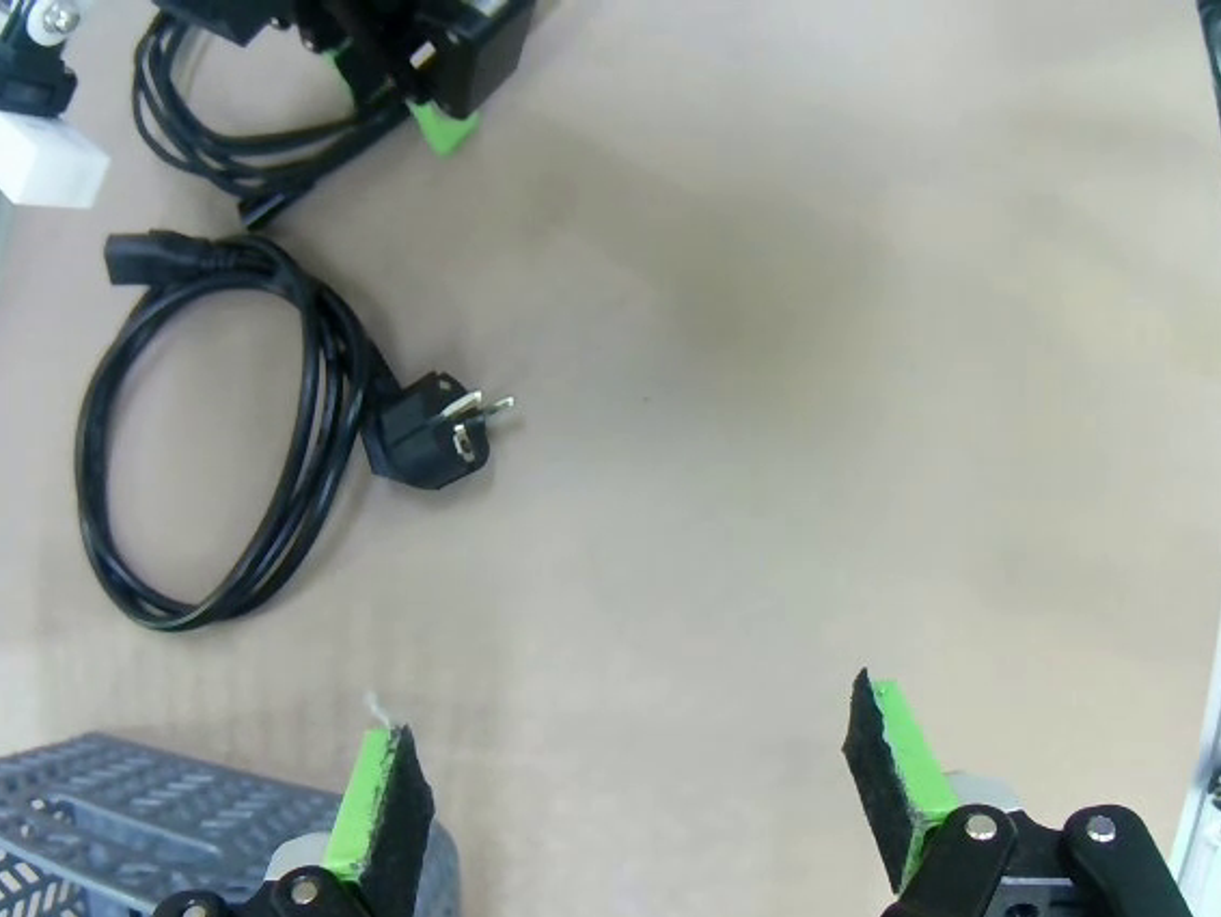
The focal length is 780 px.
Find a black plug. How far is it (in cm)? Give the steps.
Position in the image: (423, 432)
Edge pixels: (376, 410), (489, 453)
Size in the image = √((489 - 376)² + (453 - 410)²) = 121 px
Real size ≈ 4.3 cm
Distance from the camera = focal length × real size / size in the image = 780 × 4.3 / 121 = 27.7 cm
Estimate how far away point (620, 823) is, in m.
0.283
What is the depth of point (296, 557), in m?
0.273
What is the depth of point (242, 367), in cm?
28.4
